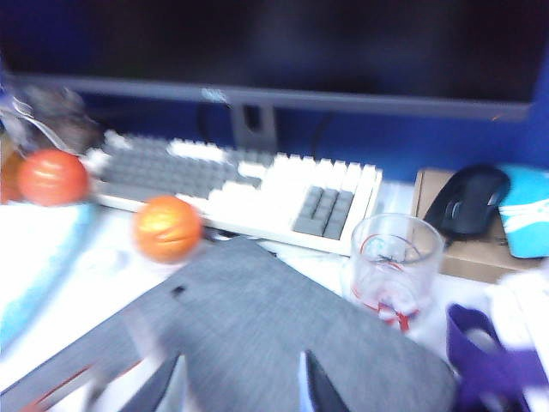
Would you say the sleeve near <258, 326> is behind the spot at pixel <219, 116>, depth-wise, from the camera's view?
no
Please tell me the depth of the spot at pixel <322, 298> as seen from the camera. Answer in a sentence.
In this image, the depth of the spot at pixel <322, 298> is roughly 354 mm.
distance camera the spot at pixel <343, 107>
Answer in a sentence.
From where the picture was taken, the spot at pixel <343, 107> is about 390 mm away.
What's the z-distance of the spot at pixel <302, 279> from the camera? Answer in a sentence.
The distance between the camera and the spot at pixel <302, 279> comes out to 376 mm.
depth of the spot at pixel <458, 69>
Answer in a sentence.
The camera is separated from the spot at pixel <458, 69> by 339 mm.
